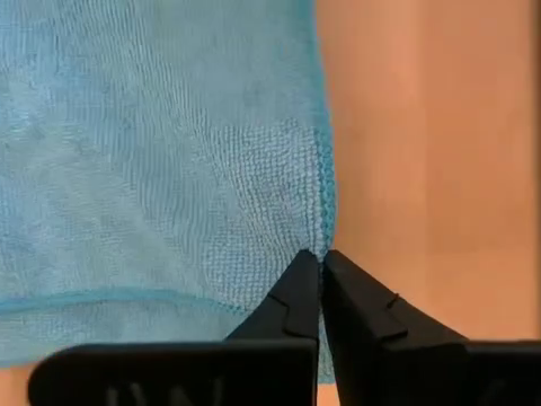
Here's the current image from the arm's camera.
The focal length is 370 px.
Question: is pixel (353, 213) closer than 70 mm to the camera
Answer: no

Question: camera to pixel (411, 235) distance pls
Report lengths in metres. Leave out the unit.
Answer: 0.144

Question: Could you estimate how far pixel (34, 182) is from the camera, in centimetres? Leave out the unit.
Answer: 14.7

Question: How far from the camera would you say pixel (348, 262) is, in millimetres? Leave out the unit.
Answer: 95

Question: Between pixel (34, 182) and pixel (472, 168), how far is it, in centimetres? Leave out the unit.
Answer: 17.4

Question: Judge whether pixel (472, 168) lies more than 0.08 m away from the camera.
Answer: yes

